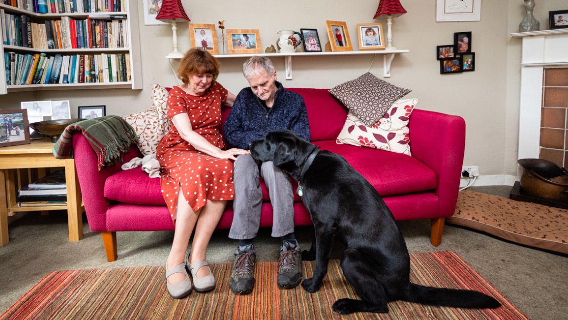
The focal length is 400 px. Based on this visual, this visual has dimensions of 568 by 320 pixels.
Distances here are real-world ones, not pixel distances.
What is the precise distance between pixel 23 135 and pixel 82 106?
54 cm

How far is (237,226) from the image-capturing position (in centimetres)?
181

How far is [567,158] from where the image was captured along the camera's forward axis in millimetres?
2936

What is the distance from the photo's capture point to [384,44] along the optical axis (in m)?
2.91

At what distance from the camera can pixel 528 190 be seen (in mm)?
2699

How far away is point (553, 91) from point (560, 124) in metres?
0.25

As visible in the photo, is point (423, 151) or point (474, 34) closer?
point (423, 151)

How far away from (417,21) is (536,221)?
1.66 metres

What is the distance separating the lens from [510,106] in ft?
10.6

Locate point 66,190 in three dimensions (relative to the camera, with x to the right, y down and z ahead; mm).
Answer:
(-1301, 185, 2368)

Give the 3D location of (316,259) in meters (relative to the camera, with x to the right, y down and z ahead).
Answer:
(0.13, 0.39, 1.57)

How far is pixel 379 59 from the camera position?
3.05 meters

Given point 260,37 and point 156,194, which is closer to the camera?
point 156,194

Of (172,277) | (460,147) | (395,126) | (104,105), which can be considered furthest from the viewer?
(104,105)

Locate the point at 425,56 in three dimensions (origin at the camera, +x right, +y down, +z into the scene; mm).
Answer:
(1095, -800, 3097)

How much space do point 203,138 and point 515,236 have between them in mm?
1702

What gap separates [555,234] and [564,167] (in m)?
1.17

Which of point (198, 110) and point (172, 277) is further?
point (198, 110)

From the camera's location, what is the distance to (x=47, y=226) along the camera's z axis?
8.25 ft

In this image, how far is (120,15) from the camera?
2697mm

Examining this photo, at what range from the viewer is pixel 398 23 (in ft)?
9.97

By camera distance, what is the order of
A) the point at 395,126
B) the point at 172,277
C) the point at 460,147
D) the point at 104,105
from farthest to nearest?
the point at 104,105
the point at 395,126
the point at 460,147
the point at 172,277

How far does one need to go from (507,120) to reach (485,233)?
140 centimetres
